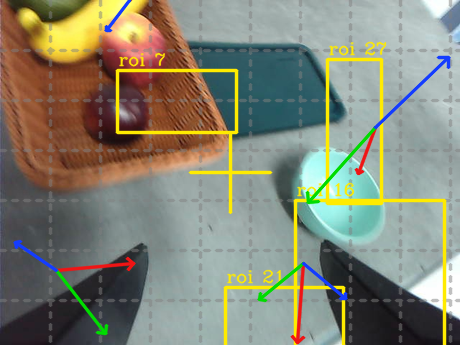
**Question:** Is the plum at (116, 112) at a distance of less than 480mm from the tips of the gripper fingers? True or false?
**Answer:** true

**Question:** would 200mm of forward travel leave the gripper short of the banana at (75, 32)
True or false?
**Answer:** true

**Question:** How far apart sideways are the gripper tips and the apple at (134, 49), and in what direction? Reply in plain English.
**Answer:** The side-to-side move that centers the gripper on the apple at (134, 49) is 107mm left.

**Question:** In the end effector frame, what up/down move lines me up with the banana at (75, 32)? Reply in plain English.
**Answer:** Seen from the wrist camera, the banana at (75, 32) sits off the gripper axis vertically, at 89mm up.

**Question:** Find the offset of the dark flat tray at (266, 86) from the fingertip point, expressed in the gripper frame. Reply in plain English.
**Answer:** Measured from the fingertips in the gripper frame, the dark flat tray at (266, 86) lies 47mm right, 19mm up and 418mm forward.

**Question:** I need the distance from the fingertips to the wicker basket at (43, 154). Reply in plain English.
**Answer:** The gap between the jaw tips and the wicker basket at (43, 154) is about 244mm.

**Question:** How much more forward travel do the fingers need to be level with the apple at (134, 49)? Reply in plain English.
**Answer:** Along the gripper's pointing direction, the apple at (134, 49) lies ahead of the fingertips by 263mm.

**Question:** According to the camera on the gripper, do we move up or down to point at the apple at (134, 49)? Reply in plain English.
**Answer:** To point straight at the apple at (134, 49), the robot's hand shifts in its camera picture up.

